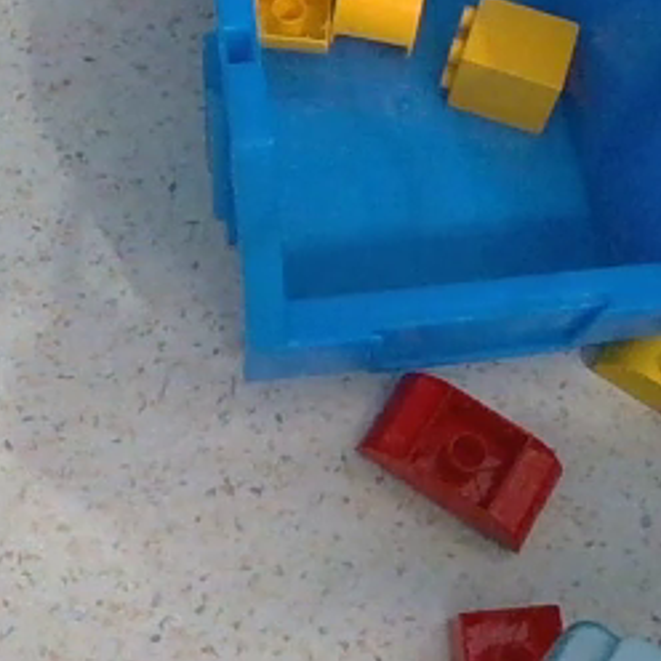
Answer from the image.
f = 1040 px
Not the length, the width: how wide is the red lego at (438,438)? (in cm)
Approximately 3.6 centimetres.

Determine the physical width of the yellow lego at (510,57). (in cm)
Approximately 4.2 centimetres.

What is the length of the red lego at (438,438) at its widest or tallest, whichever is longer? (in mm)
Approximately 61 millimetres.

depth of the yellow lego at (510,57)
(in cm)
Approximately 38.2 centimetres.

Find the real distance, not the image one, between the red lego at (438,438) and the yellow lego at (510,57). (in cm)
Approximately 14.4 centimetres.

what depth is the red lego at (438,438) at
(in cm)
Approximately 34.2 centimetres.

